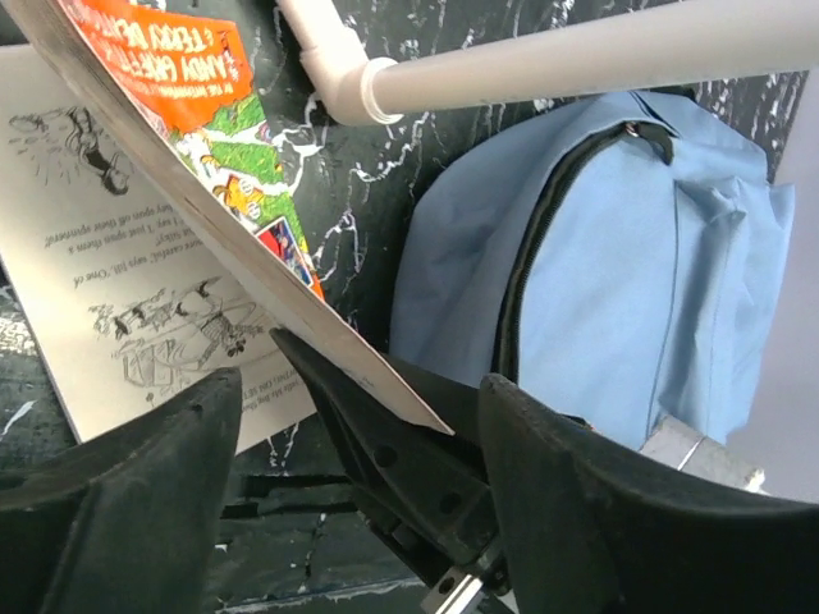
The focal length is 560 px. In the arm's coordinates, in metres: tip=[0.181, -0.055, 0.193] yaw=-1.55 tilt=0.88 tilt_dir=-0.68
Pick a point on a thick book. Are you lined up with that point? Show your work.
Thick book: at (137, 274)
Where the gripper would land if it went straight down: (149, 279)
Gap right in the picture ≈ -0.006 m
Gap up in the picture ≈ 0.003 m
Picture right, in the arm's axes = (cos(yaw), sin(yaw)) = (cos(-1.55), sin(-1.55)) = (0.021, -1.000)
Picture up, in the arm's axes = (-sin(yaw), cos(yaw)) = (1.000, 0.021)
Move = gap right × picture right + gap up × picture up = -0.006 × (0.021, -1.000) + 0.003 × (1.000, 0.021) = (0.003, 0.006) m
New position = tip + move = (0.181, -0.055) + (0.003, 0.006) = (0.184, -0.049) m
Distance to move = √(0.003² + 0.006²) = 0.007 m
Lined up (within 0.02 m)? 0.007 < 0.02, so yes
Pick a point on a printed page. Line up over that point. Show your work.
Printed page: at (143, 316)
Where the gripper would land if it went straight down: (149, 279)
Gap right in the picture ≈ -0.004 m
Gap up in the picture ≈ -0.019 m
Picture right, in the arm's axes = (cos(yaw), sin(yaw)) = (cos(-1.55), sin(-1.55)) = (0.021, -1.000)
Picture up, in the arm's axes = (-sin(yaw), cos(yaw)) = (1.000, 0.021)
Move = gap right × picture right + gap up × picture up = -0.004 × (0.021, -1.000) + (-0.019) × (1.000, 0.021) = (-0.019, 0.004) m
New position = tip + move = (0.181, -0.055) + (-0.019, 0.004) = (0.162, -0.051) m
Distance to move = √((-0.019)² + 0.004²) = 0.019 m
Lined up to begin with (within 0.02 m)? 0.019 < 0.02, so yes
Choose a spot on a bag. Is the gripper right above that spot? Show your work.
Bag: at (589, 282)
Where the gripper would land if it went straight down: (149, 279)
Gap right in the picture ≈ 0.249 m
Gap up in the picture ≈ -0.015 m
Picture right, in the arm's axes = (cos(yaw), sin(yaw)) = (cos(-1.55), sin(-1.55)) = (0.021, -1.000)
Picture up, in the arm's axes = (-sin(yaw), cos(yaw)) = (1.000, 0.021)
Move = gap right × picture right + gap up × picture up = 0.249 × (0.021, -1.000) + (-0.015) × (1.000, 0.021) = (-0.010, -0.249) m
New position = tip + move = (0.181, -0.055) + (-0.010, -0.249) = (0.171, -0.304) m
Distance to move = √((-0.010)² + (-0.249)²) = 0.249 m
Lined up (within 0.02 m)? 0.249 ≥ 0.02, so no
